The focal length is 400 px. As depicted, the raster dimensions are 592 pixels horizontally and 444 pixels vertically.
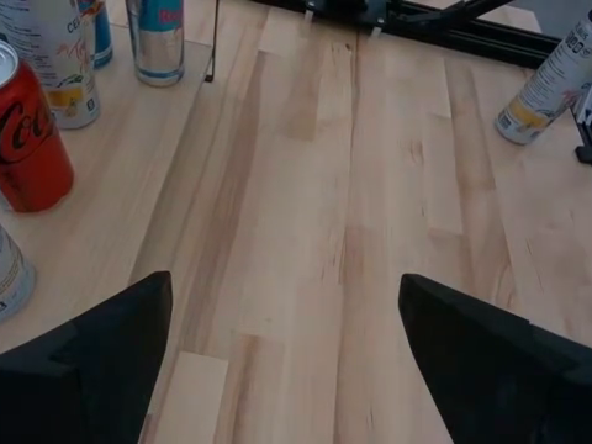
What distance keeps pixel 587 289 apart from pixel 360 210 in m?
0.259

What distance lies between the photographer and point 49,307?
27.4 centimetres

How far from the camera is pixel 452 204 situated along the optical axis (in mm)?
480

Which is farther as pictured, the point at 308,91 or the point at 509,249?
the point at 308,91

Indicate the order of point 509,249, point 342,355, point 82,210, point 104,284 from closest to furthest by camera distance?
point 104,284, point 82,210, point 342,355, point 509,249

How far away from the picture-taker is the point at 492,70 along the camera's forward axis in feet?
2.137

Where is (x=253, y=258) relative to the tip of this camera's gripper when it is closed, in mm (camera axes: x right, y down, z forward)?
(-42, 15, 274)

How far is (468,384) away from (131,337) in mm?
68

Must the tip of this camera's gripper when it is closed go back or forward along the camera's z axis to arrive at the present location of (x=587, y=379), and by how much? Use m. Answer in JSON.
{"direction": "back", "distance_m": 0.048}

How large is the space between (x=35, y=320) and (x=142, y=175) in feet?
0.488

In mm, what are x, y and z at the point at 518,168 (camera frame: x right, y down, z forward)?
(285, -69, 539)

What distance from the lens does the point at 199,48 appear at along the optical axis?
464mm

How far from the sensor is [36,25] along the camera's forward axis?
0.273m

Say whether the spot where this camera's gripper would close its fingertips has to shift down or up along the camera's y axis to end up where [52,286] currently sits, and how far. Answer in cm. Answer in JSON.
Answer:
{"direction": "down", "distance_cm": 2.8}

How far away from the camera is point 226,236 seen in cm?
39.0

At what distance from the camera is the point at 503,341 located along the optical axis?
7.5 cm

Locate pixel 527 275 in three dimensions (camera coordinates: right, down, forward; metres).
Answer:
(0.246, 0.058, 0.448)

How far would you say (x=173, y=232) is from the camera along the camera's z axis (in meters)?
0.379

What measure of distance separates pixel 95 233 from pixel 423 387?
1.014ft

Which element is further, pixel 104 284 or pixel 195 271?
pixel 195 271

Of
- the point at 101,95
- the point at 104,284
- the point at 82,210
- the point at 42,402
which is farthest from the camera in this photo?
the point at 101,95

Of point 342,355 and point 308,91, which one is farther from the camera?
point 308,91

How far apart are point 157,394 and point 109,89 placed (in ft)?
0.988

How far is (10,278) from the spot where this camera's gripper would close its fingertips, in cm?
23.5

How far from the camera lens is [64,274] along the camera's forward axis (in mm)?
290

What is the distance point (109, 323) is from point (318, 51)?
0.584 m

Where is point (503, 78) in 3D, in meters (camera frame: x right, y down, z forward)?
(0.320, -0.223, 0.647)
